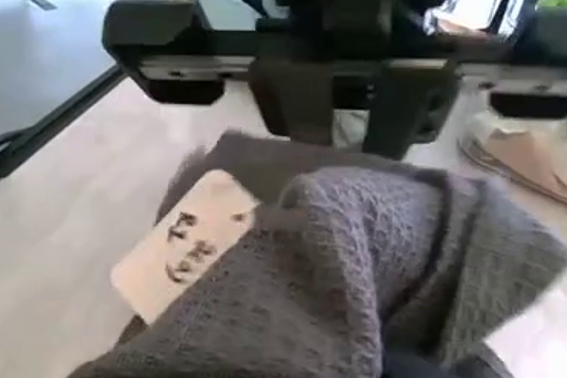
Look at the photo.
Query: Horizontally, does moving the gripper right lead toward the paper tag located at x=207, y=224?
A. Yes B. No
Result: B. No
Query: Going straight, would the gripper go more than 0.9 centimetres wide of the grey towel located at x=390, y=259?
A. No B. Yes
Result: B. Yes
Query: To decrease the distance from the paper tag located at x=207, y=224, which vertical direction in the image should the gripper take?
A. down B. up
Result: B. up
